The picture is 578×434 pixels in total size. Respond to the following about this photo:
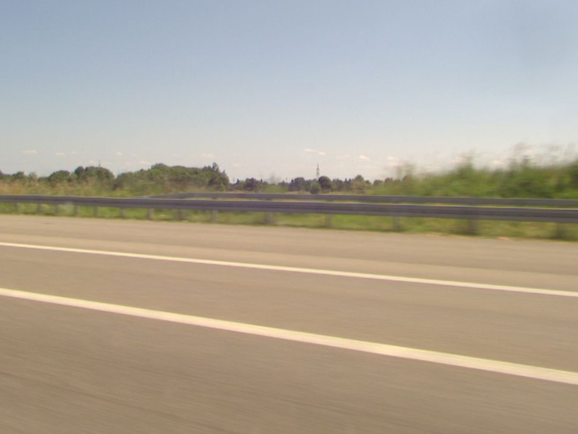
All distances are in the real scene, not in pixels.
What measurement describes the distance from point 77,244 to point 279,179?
1343 centimetres

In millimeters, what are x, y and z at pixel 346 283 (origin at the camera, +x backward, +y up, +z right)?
(-8908, -885, 800)

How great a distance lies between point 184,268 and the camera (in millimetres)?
10158

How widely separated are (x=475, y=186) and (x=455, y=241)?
4.91 m

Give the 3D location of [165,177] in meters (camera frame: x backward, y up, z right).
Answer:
(-28.00, 1.70, -5.59)

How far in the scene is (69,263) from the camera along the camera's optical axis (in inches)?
417

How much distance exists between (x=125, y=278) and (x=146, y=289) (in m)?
1.03

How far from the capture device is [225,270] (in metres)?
9.92

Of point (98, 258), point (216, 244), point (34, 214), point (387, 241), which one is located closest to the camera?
point (98, 258)

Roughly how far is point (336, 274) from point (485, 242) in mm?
6018

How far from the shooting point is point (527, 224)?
1549 cm

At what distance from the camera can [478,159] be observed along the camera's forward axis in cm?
1997

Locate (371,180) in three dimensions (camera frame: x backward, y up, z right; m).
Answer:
(-21.49, 1.22, 2.80)

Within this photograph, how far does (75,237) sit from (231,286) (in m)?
7.84

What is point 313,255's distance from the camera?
11.9 metres

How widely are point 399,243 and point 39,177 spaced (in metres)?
21.3

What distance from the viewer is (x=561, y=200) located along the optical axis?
17371 mm

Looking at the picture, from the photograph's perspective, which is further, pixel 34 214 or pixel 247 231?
pixel 34 214

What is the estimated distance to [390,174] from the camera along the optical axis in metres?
22.1

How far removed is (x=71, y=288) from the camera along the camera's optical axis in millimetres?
8325

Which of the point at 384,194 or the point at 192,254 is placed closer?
the point at 192,254

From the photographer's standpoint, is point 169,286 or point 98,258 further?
point 98,258

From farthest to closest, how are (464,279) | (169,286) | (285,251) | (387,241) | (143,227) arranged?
(143,227) > (387,241) > (285,251) > (464,279) > (169,286)
